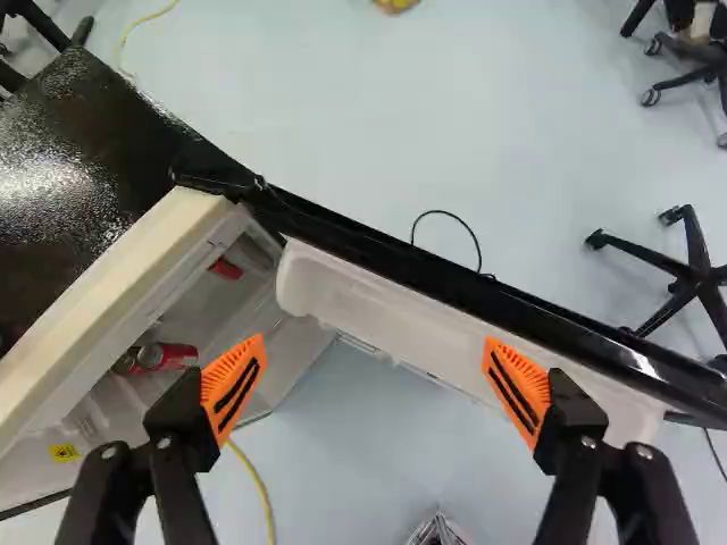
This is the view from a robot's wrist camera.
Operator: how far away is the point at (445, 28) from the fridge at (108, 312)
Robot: It comes to 78.1 in.
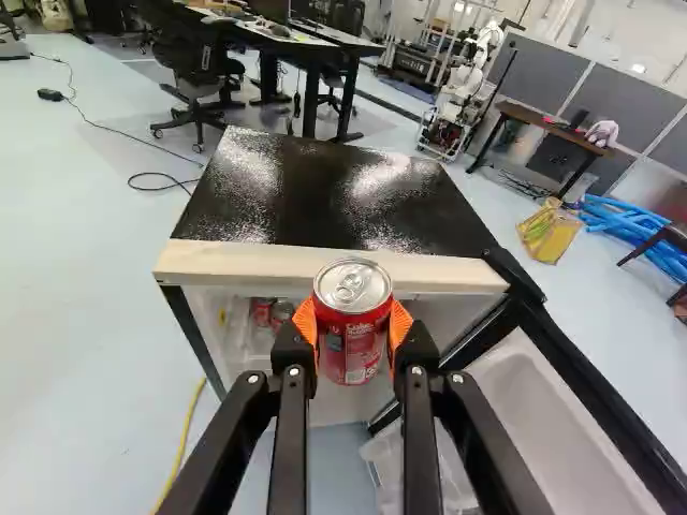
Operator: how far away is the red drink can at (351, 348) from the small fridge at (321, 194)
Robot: It comes to 11.2 in.
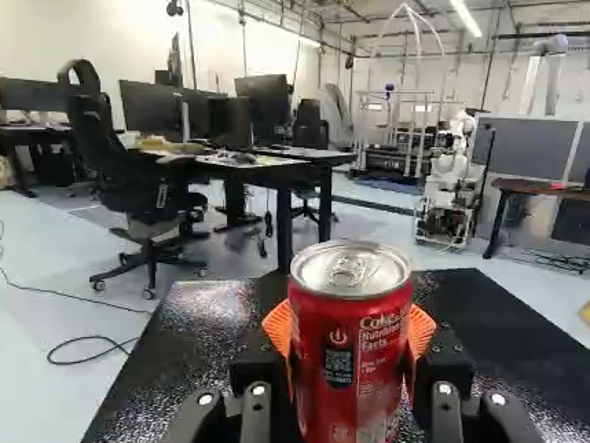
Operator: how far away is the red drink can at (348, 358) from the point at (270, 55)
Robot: It comes to 300.8 in.
